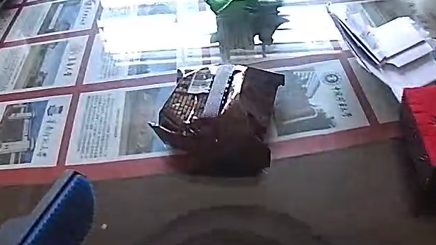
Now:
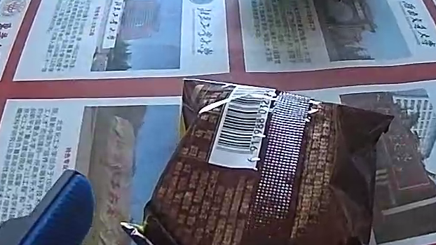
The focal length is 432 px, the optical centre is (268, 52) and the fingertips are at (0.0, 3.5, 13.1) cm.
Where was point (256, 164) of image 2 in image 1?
[206, 93]
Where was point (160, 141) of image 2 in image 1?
[166, 101]
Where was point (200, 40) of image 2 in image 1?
[187, 56]
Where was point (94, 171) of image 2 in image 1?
[133, 117]
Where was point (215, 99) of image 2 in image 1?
[191, 72]
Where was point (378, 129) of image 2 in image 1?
[276, 83]
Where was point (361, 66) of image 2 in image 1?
[274, 58]
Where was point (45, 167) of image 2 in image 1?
[106, 119]
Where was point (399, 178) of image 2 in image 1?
[291, 107]
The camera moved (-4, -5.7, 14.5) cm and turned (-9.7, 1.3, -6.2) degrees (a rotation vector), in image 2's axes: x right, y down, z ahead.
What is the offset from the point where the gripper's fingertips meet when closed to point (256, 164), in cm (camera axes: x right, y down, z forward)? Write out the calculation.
Match in image 1: (206, 93)
Lens distortion: small
Without the rotation = (206, 93) rotated by (9.7, -1.3, 6.2) degrees = (196, 12)
Parallax in y = 12 − 164 = -152 px
Pixels from centre = 12 − 52 = -40 px
Depth = (focal length × move down − pixels from centre × move ahead) / parallax = (432 × (-5.7) − (-40) × 14.5) / (-152) = (-2462.4 − (-580)) / (-152) = -1882.4 / (-152) = 12.4 cm
Right of the camera = (x − centre x) × depth / focal length = (256 − 268) × 12.4 / 432 = -0.3 cm
Down from the camera = (y − centre y) × depth / focal length = (164 − 52) × 12.4 / 432 = 3.2 cm
Offset = (right, down, depth) − fingertips = (-0.3, 3.2, 12.4) − (0.0, 3.5, 13.1) = (-0.3, -0.3, -0.7) cm
Between the fingers? yes
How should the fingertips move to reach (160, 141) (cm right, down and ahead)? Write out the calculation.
Match in image 1: (166, 101)
Lens distortion: small
Without the rotation = (166, 101) rotated by (9.7, -1.3, 6.2) degrees = (155, 16)
Parallax in y = 16 − 141 = -125 px
Pixels from centre = 16 − 52 = -36 px
Depth = (focal length × move down − pixels from centre × move ahead) / parallax = (432 × (-5.7) − (-36) × 14.5) / (-125) = (-2462.4 − (-522)) / (-125) = -1940.4 / (-125) = 15.5 cm
Right of the camera ≈ -4.1 cm
Down from the camera ≈ 3.3 cm
Offset = (right, down, depth) − fingertips = (-4.1, 3.3, 15.5) − (0.0, 3.5, 13.1) = (-4.1, -0.2, 2.4) cm
Between the fingers? no
